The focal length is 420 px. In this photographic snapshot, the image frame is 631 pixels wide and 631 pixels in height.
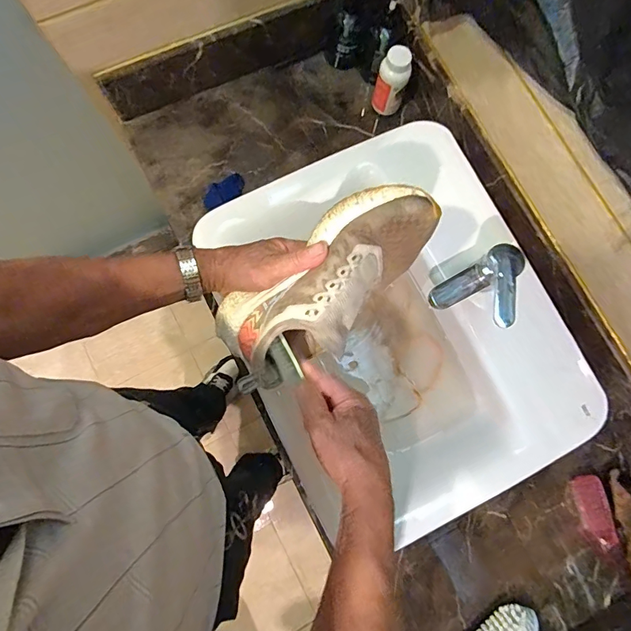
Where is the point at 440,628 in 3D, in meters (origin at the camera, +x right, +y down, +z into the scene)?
(0.193, 0.482, 0.653)

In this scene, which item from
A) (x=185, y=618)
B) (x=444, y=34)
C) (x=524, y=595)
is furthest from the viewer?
(x=444, y=34)

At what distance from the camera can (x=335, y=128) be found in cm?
81.5

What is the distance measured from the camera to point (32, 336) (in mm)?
409

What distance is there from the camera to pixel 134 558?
26.1 cm

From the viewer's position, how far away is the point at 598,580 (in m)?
0.670

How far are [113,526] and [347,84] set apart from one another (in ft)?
2.851

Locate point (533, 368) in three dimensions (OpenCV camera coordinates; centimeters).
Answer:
(33.8, 8.1, 65.5)

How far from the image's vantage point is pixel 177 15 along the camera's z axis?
2.300 ft

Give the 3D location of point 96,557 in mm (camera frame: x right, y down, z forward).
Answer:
(-124, 137, 240)

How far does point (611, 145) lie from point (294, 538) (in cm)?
133.2

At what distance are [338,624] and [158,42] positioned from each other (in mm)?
862

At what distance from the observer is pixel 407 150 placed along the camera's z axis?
2.269 feet

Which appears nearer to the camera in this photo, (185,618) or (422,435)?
(185,618)

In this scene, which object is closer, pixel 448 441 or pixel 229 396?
pixel 448 441

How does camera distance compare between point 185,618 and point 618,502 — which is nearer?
point 185,618

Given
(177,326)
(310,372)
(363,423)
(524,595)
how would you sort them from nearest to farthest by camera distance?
(363,423)
(310,372)
(524,595)
(177,326)

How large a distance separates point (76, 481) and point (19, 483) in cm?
4.3

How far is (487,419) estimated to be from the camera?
0.649 metres

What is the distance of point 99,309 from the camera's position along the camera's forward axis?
436mm

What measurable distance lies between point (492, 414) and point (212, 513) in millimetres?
450

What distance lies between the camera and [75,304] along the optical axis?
1.368 ft

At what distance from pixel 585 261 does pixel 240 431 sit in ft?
3.614
